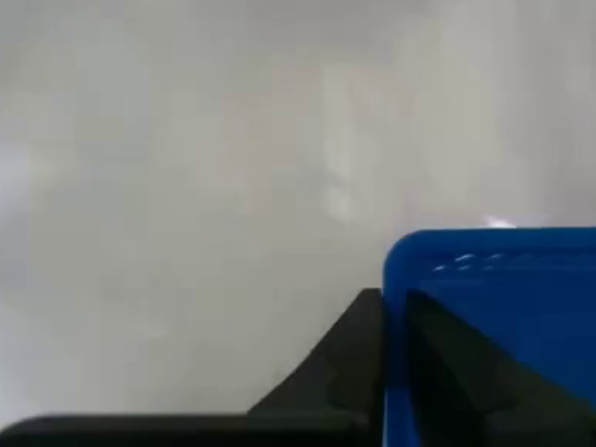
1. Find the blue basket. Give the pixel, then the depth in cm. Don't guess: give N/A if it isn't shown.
(x=394, y=302), 9.6 cm
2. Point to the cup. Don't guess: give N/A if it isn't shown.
N/A
